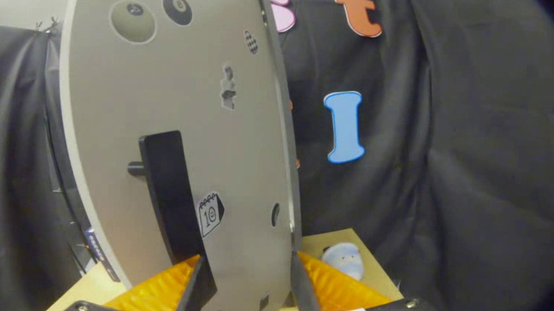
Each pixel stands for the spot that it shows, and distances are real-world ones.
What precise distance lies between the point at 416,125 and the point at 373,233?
0.579 metres

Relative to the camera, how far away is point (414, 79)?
80.0 centimetres

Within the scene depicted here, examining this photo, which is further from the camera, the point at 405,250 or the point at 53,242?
the point at 405,250

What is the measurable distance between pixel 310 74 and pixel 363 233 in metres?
0.814

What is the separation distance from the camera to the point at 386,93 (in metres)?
0.869

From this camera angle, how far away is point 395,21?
756mm

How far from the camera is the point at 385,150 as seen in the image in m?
0.903

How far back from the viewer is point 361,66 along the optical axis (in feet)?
2.772

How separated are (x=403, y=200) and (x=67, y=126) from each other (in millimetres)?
1141

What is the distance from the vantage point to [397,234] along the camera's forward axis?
40.02 inches

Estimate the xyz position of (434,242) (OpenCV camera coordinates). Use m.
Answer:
(0.734, 0.436, 0.859)

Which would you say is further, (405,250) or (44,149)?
(405,250)

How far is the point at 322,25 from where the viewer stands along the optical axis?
0.800 m

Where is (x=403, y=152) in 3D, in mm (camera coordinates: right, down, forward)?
(530, -17, 910)

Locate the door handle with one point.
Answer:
(170, 191)

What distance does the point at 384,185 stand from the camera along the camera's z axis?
3.135 feet

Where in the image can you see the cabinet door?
(140, 133)

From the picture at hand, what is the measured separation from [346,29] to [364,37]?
82mm
